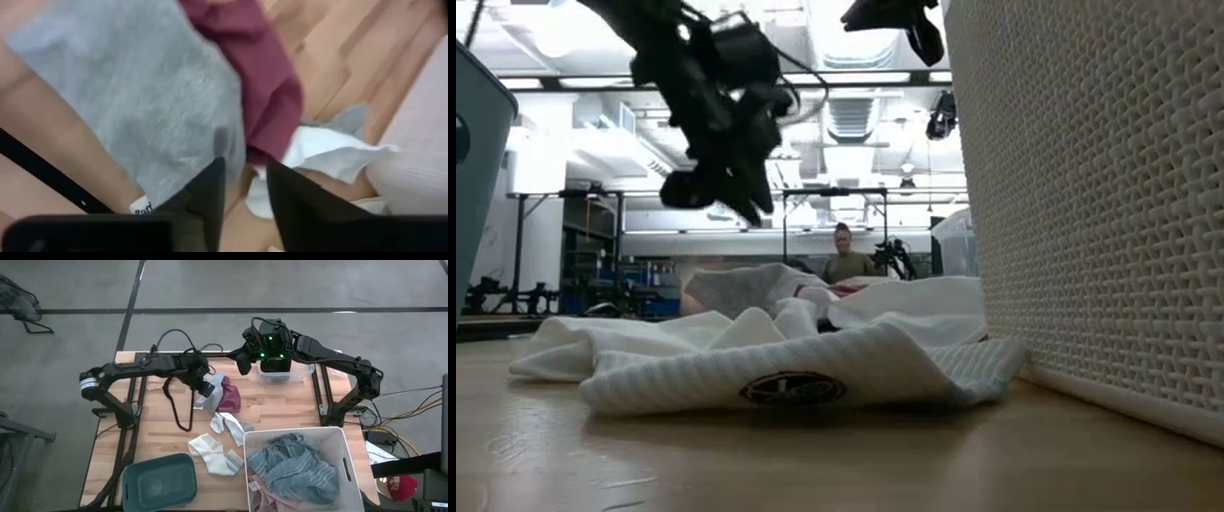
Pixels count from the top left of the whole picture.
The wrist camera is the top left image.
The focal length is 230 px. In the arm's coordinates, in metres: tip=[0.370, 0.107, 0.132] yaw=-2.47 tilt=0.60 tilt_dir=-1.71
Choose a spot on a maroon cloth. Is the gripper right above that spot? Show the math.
Maroon cloth: pixel (263, 91)
Spot straight below the gripper: (198, 158)
Gap right in the picture ≈ 0.058 m
Gap up in the picture ≈ 0.056 m
Picture right, in the arm's axes = (cos(yaw), sin(yaw)) = (cos(-2.47), sin(-2.47)) = (-0.783, -0.622)
Picture up, in the arm's axes = (-sin(yaw), cos(yaw)) = (0.622, -0.783)
Move = gap right * picture right + gap up * picture up = 0.058 * (-0.783, -0.622) + 0.056 * (0.622, -0.783) = (-0.011, -0.080) m
New position = tip + move = (0.370, 0.107) + (-0.011, -0.080) = (0.359, 0.027) m
Distance to move = sqrt((-0.011)^2 + (-0.080)^2) = 0.081 m
Lined up (within 0.02 m)? 0.081 >= 0.02, so no
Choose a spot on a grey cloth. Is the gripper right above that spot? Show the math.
Grey cloth: pixel (140, 91)
Spot straight below the gripper: (198, 158)
Gap right in the picture ≈ -0.041 m
Gap up in the picture ≈ 0.052 m
Picture right, in the arm's axes = (cos(yaw), sin(yaw)) = (cos(-2.47), sin(-2.47)) = (-0.783, -0.622)
Picture up, in the arm's axes = (-sin(yaw), cos(yaw)) = (0.622, -0.783)
Move = gap right * picture right + gap up * picture up = -0.041 * (-0.783, -0.622) + 0.052 * (0.622, -0.783) = (0.064, -0.015) m
New position = tip + move = (0.370, 0.107) + (0.064, -0.015) = (0.434, 0.092) m
Distance to move = sqrt(0.064^2 + (-0.015)^2) = 0.066 m
Lined up (within 0.02 m)? 0.066 >= 0.02, so no
